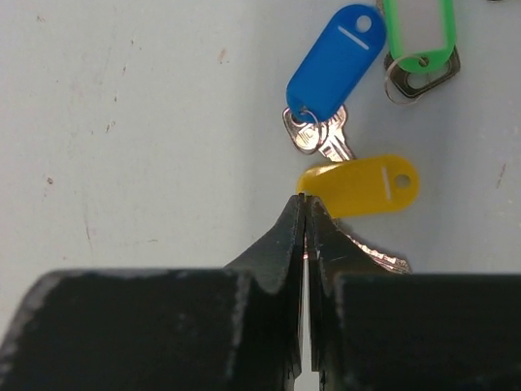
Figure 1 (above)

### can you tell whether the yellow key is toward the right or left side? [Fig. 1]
Right.

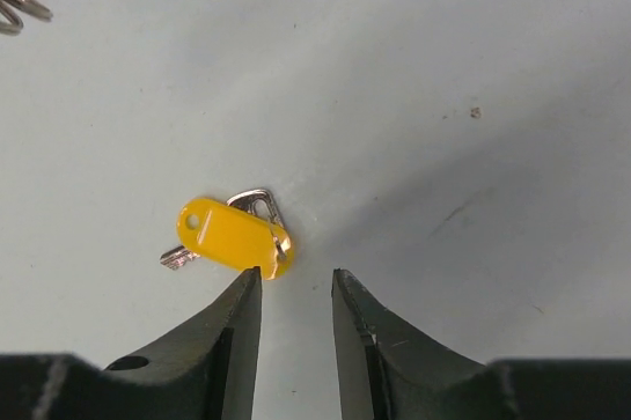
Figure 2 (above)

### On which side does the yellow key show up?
Left.

